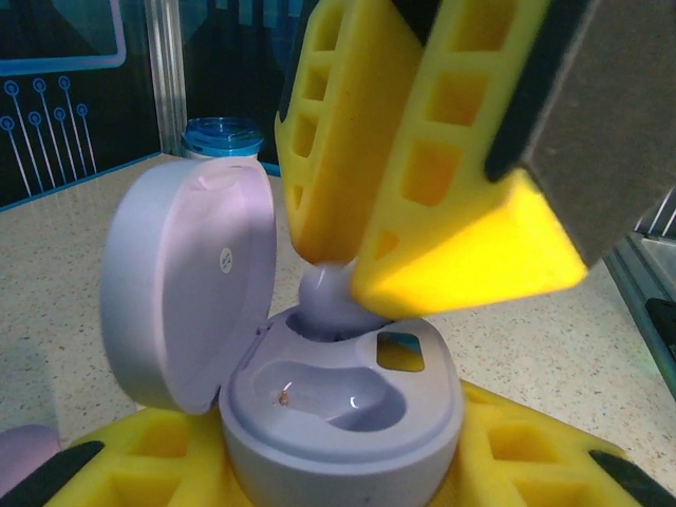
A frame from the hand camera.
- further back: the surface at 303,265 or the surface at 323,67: The surface at 303,265.
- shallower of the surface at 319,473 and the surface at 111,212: The surface at 319,473.
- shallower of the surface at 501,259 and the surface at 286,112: The surface at 501,259.
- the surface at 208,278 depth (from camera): 7 centimetres.
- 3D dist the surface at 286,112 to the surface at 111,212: 49 centimetres.
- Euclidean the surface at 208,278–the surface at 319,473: 3 centimetres.
